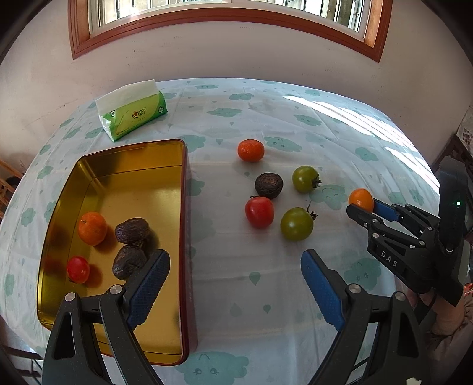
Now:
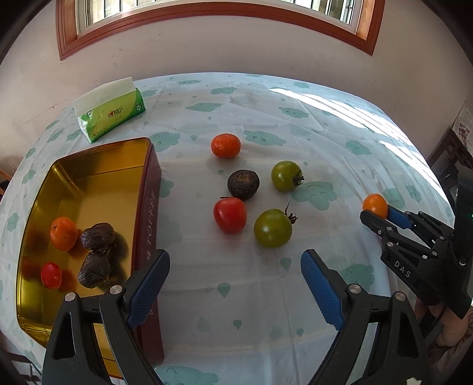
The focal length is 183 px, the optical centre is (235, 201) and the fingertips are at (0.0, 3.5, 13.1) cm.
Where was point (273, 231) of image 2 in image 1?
[298, 226]
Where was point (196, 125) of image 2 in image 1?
[219, 129]
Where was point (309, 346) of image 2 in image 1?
[328, 329]
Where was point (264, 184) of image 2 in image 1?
[286, 185]
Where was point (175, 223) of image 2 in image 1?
[207, 219]
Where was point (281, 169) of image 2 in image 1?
[302, 173]
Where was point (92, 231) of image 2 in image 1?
[128, 225]
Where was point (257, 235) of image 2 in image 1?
[283, 230]
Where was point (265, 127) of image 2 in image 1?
[283, 134]
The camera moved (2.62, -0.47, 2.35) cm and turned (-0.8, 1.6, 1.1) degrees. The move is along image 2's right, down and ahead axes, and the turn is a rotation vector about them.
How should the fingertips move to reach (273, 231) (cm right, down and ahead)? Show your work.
Match in image 1: (298, 226)
Lens distortion: too large to triangulate
Depth ≈ 15.1 cm
Right of the camera ≈ 3.3 cm
Down from the camera ≈ 2.5 cm
Offset = (right, down, depth) - fingertips = (3.3, 2.5, 15.1) - (0.0, 3.5, 13.1) = (3.3, -1.0, 2.0) cm
Would closing now pinch that exact spot? no
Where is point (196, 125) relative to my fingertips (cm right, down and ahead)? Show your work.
Match in image 1: (219, 129)
Lens distortion: too large to triangulate
Depth ≈ 28.3 cm
Right of the camera ≈ -6.6 cm
Down from the camera ≈ -12.7 cm
Offset = (right, down, depth) - fingertips = (-6.6, -12.7, 28.3) - (0.0, 3.5, 13.1) = (-6.6, -16.2, 15.2) cm
Would closing now pinch that exact spot? no
